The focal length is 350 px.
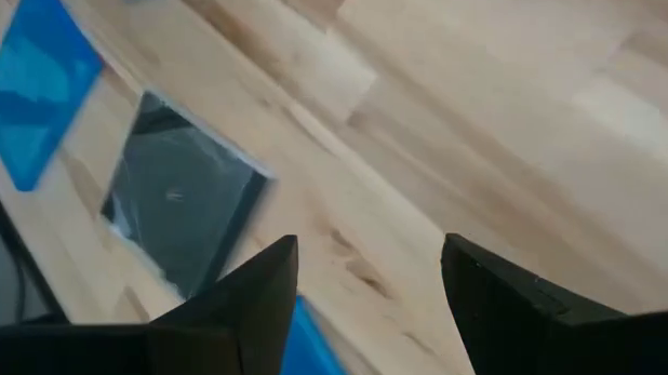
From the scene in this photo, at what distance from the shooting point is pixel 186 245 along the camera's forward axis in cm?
27.3

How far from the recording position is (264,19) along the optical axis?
24.2cm

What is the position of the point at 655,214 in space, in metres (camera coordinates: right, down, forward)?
(0.141, 0.012, 0.151)

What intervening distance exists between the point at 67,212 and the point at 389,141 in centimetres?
33.6

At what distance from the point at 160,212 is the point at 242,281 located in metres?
0.248

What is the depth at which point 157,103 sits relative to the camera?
0.945 feet

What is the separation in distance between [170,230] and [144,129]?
0.090 meters

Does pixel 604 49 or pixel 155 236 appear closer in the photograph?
pixel 604 49

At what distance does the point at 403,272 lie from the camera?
200 mm

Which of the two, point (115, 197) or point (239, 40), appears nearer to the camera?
point (239, 40)

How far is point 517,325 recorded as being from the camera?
0.218ft

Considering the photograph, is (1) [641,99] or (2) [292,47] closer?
(1) [641,99]

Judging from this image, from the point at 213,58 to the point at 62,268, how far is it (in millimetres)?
274

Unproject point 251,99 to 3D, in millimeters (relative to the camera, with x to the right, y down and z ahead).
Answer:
(-58, -62, 247)

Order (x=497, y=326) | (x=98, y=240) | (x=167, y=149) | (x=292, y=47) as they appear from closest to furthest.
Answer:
(x=497, y=326), (x=292, y=47), (x=167, y=149), (x=98, y=240)

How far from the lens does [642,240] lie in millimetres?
153

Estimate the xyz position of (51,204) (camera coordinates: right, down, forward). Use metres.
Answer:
(-0.293, 0.018, 0.360)

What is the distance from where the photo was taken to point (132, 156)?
0.303 metres

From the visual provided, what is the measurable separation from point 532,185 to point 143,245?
0.294m

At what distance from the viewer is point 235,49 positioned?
253 millimetres

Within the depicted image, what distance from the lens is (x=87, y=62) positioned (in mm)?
328

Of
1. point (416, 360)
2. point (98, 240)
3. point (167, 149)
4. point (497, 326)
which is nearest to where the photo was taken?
point (497, 326)

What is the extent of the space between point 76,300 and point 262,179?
10.12 inches
